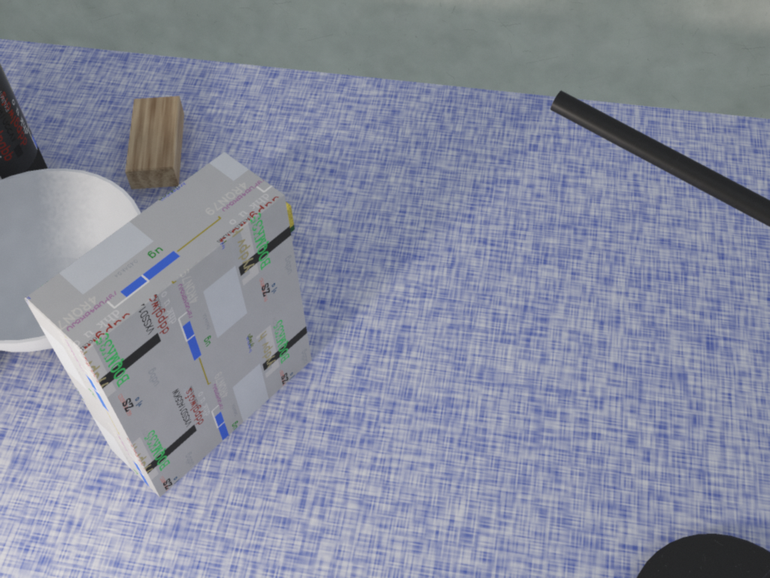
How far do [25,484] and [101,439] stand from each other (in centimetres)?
6.6

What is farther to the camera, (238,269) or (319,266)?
(319,266)

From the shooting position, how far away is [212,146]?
37.37 inches

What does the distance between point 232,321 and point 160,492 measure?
15.9cm

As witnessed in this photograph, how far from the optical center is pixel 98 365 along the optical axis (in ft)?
1.89

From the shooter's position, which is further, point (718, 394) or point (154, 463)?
point (718, 394)

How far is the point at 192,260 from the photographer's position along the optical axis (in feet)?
1.96

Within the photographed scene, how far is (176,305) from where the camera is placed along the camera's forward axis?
604 millimetres

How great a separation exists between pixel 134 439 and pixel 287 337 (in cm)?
14.7

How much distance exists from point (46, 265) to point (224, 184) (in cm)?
30.7

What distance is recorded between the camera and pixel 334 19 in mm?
1260

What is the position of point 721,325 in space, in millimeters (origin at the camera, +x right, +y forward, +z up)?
(289, 810, -31)

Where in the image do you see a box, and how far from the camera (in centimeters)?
(181,320), 61.8 centimeters

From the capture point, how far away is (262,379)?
2.462 feet

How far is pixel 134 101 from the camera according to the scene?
950 millimetres

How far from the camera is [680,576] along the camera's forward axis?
0.67 m

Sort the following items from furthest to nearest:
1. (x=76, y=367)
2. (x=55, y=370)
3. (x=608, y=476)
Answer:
(x=55, y=370), (x=608, y=476), (x=76, y=367)

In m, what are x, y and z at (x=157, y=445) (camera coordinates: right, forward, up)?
(-0.165, 0.683, -0.113)
